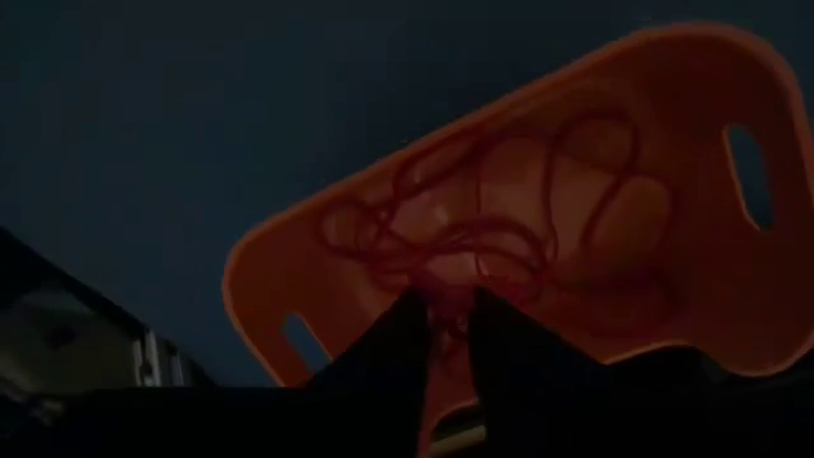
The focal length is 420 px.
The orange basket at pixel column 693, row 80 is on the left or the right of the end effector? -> Right.
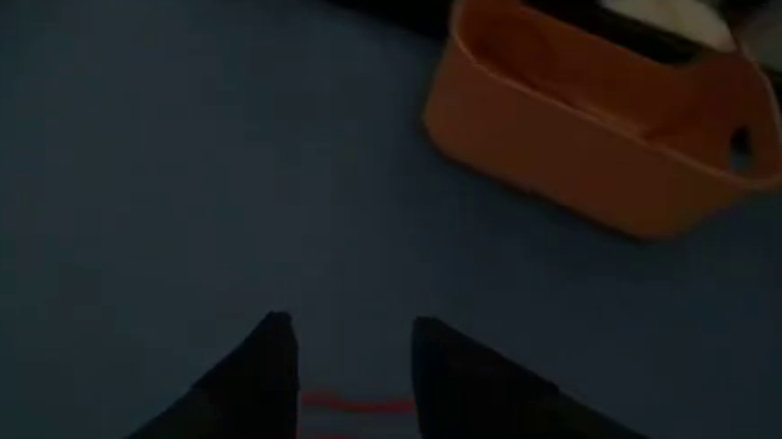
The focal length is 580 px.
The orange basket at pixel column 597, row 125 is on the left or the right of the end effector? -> Right.
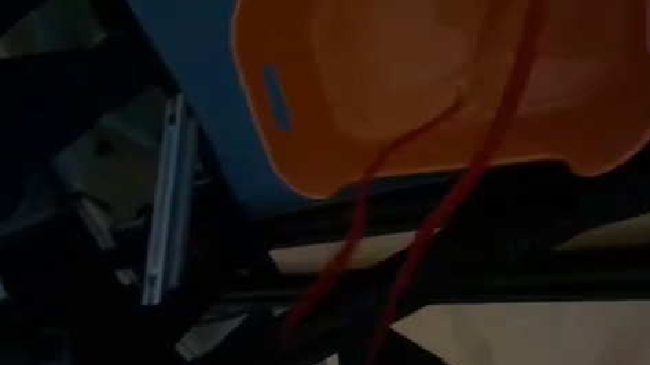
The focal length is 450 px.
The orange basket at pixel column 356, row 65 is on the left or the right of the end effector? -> Right.
